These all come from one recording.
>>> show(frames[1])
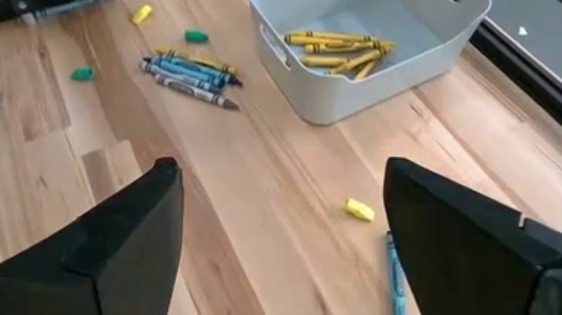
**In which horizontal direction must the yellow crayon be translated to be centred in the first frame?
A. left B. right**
B

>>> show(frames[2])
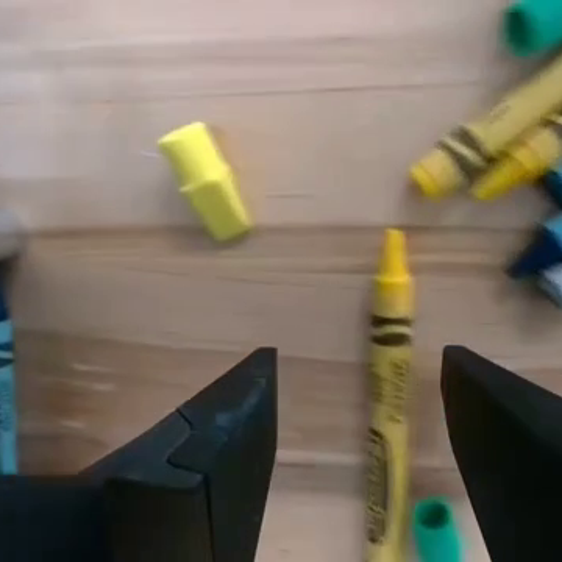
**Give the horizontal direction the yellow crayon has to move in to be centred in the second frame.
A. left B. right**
A

